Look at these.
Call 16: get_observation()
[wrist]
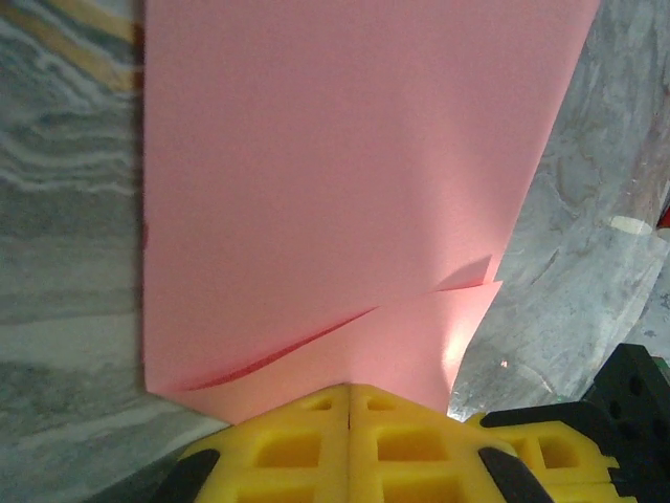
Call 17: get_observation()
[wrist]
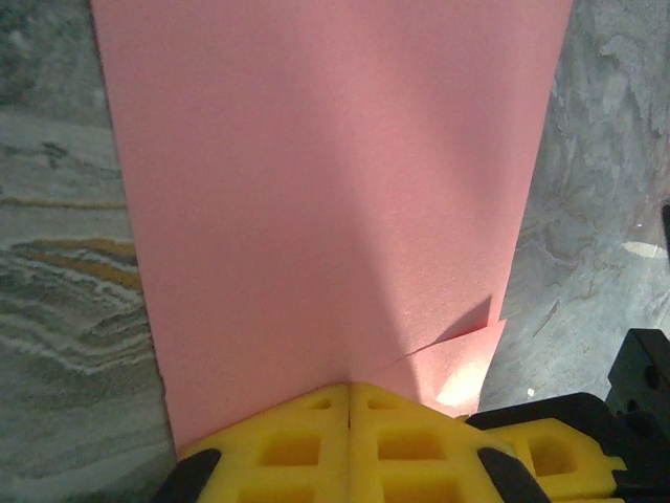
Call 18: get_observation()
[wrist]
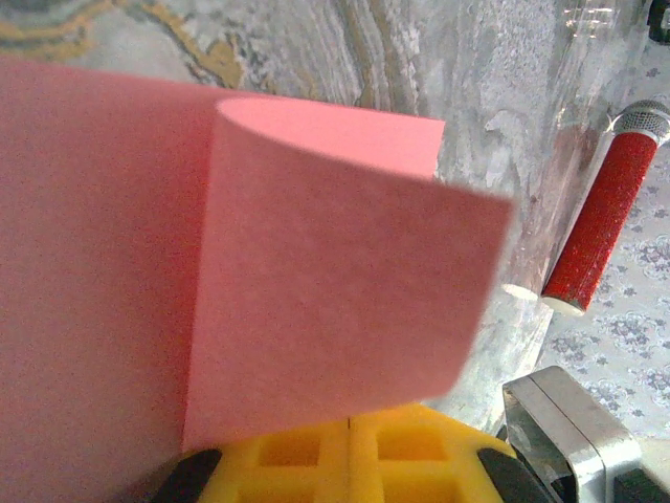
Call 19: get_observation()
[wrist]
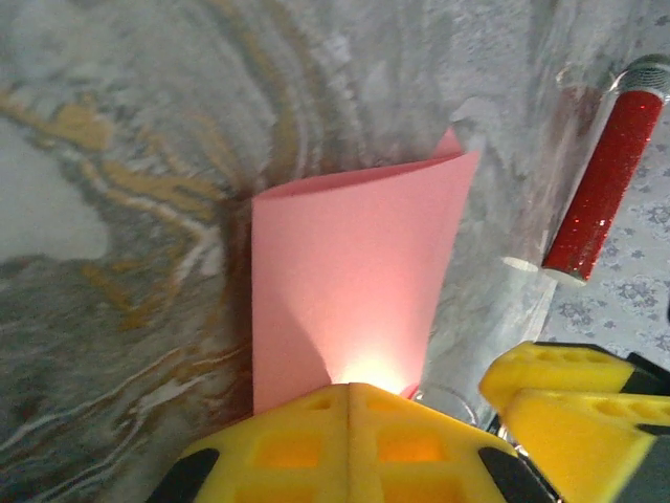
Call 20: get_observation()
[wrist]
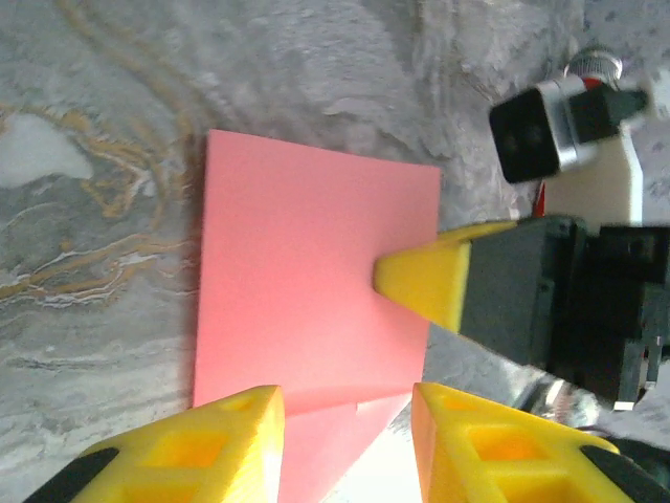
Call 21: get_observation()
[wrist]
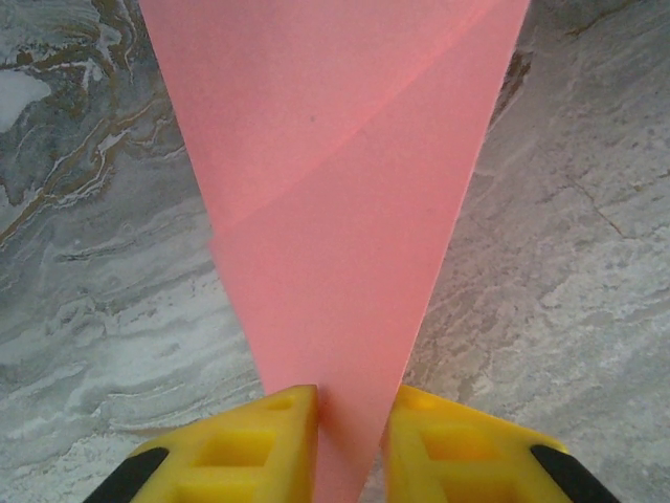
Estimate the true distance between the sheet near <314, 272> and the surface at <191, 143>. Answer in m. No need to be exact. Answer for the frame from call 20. 0.06 meters.
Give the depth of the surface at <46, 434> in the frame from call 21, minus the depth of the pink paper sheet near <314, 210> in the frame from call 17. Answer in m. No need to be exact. 0.05 meters.
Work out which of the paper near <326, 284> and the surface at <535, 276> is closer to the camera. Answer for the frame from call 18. The paper near <326, 284>.
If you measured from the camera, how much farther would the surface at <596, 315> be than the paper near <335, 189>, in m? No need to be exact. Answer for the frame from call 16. 0.23 meters.
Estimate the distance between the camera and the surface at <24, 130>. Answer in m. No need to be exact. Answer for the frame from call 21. 0.13 meters.
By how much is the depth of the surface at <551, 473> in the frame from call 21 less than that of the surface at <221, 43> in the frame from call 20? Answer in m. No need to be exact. 0.08 meters.
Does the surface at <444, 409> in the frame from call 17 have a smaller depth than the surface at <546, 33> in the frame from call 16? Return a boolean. False
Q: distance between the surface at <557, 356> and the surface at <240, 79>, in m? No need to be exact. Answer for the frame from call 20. 0.16 meters.
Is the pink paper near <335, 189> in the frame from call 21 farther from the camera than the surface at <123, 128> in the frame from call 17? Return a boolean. True
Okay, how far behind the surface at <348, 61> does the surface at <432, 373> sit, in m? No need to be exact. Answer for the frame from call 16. 0.06 meters.
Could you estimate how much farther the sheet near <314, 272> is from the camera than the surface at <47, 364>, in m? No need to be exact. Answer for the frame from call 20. 0.05 meters.
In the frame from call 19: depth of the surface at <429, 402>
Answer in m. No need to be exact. 0.20 meters.
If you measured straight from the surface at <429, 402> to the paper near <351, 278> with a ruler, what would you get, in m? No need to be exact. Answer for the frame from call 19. 0.13 meters.
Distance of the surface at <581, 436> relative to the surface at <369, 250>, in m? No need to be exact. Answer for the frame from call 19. 0.09 meters.
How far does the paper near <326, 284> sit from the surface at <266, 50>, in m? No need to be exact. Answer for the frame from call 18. 0.03 meters.
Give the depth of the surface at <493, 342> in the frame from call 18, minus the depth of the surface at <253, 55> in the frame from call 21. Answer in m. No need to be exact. 0.14 meters.
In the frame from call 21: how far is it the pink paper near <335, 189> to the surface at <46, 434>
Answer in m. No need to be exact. 0.11 meters.
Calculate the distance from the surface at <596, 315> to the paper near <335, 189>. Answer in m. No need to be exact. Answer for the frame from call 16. 0.30 meters.
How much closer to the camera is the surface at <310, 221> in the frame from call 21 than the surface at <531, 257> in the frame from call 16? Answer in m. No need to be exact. 0.04 meters.
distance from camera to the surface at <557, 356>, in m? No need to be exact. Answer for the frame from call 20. 0.17 meters.
